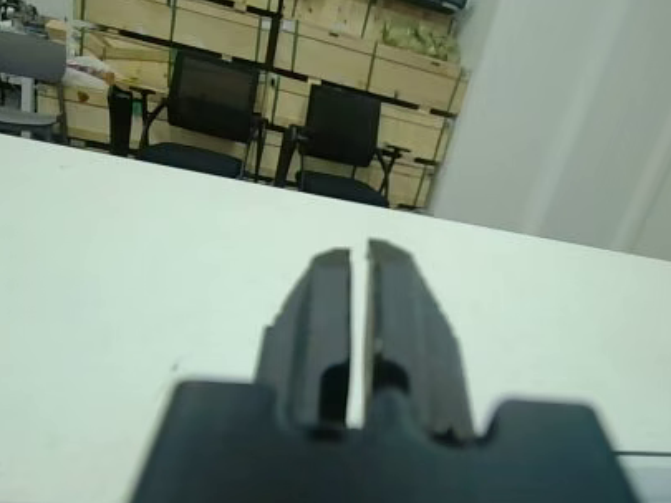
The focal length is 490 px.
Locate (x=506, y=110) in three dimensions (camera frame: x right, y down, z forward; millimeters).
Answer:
(832, -686, 2425)

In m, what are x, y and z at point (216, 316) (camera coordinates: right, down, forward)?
(-0.075, 0.041, 0.307)

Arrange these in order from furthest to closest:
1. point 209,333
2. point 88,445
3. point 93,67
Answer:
point 93,67 → point 209,333 → point 88,445

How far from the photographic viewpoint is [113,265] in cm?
34.2

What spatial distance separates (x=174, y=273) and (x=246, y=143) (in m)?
2.097

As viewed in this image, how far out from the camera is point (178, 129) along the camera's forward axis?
2.381m

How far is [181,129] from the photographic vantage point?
93.89 inches

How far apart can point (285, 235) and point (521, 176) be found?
91.49 inches

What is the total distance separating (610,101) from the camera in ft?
7.908

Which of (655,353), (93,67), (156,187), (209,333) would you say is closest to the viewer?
(209,333)

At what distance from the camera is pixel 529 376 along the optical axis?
1.048 ft

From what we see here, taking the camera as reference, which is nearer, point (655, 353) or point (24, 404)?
point (24, 404)

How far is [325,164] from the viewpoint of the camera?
2501mm

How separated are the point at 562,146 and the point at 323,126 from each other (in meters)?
1.209

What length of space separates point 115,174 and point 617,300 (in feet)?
1.796

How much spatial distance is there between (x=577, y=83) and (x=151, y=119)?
197.7cm

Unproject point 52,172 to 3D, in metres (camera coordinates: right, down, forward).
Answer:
(-0.273, -0.075, 0.494)

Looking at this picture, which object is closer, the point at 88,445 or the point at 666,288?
the point at 88,445

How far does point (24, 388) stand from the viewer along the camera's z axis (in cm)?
21.5

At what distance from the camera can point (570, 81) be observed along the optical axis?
2.379 m

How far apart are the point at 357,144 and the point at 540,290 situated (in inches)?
77.86

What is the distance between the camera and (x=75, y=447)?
7.50 inches
